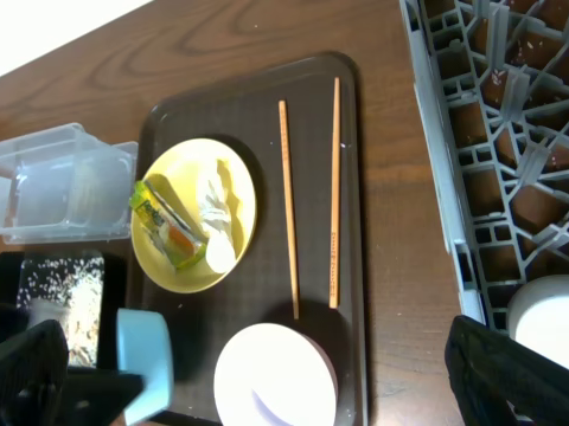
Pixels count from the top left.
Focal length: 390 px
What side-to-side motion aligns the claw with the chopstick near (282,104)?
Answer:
Right: 3.6 cm
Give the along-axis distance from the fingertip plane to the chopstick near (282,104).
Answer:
Roughly 37.5 cm
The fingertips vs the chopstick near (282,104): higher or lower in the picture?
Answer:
Lower
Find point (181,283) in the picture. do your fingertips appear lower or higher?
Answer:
Lower
